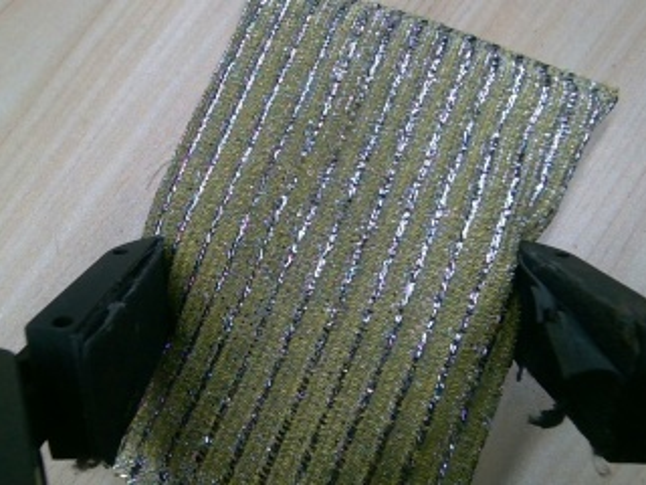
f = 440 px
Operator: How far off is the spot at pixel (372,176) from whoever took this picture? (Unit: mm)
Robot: 97 mm.
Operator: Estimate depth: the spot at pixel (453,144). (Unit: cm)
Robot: 9.8 cm.
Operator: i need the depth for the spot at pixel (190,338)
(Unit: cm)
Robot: 9.3 cm.
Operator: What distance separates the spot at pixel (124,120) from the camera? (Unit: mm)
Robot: 119 mm.
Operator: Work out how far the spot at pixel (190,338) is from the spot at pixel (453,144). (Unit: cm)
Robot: 7.1 cm.
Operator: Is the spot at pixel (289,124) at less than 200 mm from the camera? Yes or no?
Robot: Yes.
